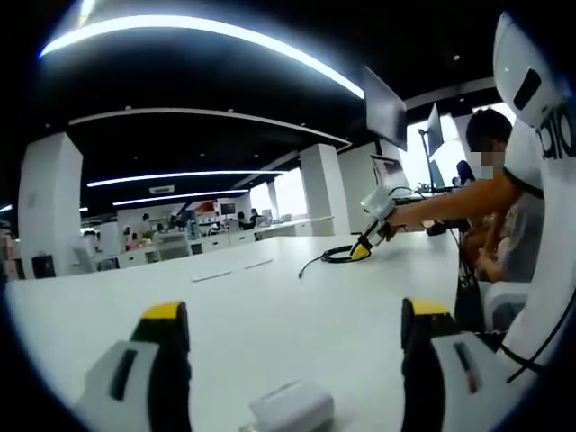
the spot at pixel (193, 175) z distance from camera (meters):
5.01
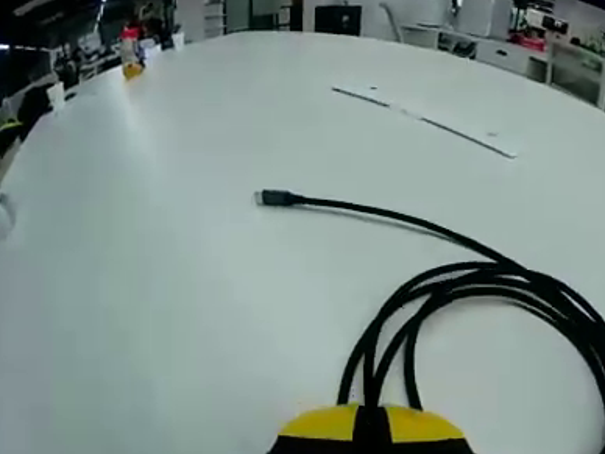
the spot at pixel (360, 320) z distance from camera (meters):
0.16
